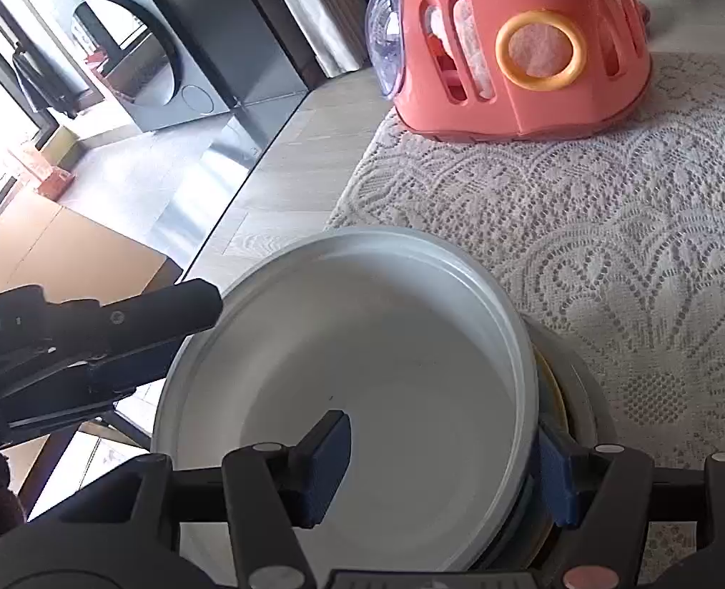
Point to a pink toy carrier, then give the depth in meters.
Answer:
[514, 45], 0.313 meters

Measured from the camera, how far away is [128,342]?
16.5 cm

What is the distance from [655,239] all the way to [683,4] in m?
1.233

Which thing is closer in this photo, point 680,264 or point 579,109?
point 680,264

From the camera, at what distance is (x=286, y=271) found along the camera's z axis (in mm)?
177

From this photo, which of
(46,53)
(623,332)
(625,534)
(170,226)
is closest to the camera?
(625,534)

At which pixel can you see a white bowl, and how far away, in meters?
[357, 381], 0.175 meters

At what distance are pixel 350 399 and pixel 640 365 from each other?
0.173 metres

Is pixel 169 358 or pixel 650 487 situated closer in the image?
pixel 650 487

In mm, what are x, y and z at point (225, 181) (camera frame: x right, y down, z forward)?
(-393, -318, 1457)

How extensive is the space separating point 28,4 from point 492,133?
7.556 ft

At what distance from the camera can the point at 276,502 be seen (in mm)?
76

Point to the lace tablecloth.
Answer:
(714, 281)

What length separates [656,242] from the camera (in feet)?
0.955

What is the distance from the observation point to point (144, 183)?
1.763 metres

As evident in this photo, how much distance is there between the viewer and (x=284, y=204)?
124.3 cm

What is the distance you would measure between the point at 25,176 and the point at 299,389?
105.86 inches

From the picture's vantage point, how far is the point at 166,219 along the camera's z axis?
1.502 meters

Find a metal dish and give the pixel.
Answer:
(582, 395)

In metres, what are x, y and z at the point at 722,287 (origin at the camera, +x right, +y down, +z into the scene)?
(0.204, -0.004, 0.254)

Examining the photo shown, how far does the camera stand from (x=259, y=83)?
5.220 ft
